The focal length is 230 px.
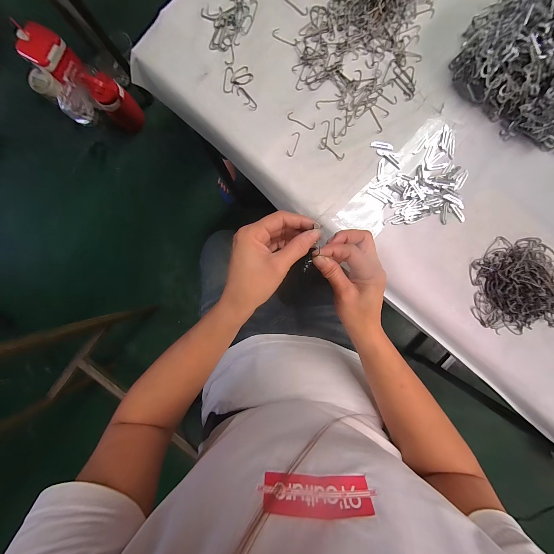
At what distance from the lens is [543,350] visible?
0.360 m

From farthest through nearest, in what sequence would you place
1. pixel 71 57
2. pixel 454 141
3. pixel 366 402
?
pixel 71 57, pixel 454 141, pixel 366 402

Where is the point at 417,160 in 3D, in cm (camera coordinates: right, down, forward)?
(21.6, -17.8, 35.9)

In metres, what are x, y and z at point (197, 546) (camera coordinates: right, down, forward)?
(-0.049, 0.168, 0.146)

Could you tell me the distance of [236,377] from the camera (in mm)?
357

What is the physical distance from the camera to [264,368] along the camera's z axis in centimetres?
34.3

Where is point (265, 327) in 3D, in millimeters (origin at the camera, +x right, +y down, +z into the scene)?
(-19, 86, 398)

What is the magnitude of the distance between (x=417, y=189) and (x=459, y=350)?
0.854 ft

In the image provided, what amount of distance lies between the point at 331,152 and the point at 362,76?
12.2 cm

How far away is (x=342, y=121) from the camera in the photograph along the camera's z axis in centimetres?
36.1

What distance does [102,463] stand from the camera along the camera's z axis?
0.716ft

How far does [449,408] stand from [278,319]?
2136mm

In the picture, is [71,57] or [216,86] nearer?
[216,86]

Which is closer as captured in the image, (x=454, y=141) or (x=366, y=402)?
(x=366, y=402)

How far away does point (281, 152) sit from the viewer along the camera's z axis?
36.2 cm

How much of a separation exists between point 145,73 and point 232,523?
0.569 metres

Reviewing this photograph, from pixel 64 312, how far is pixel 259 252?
146.7cm

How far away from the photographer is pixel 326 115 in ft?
1.181

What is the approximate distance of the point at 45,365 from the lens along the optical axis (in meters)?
1.204

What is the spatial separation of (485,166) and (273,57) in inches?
14.36

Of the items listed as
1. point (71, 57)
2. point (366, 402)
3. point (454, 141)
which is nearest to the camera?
point (366, 402)

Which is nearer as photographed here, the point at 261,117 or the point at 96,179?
the point at 261,117

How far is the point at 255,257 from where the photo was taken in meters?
0.222
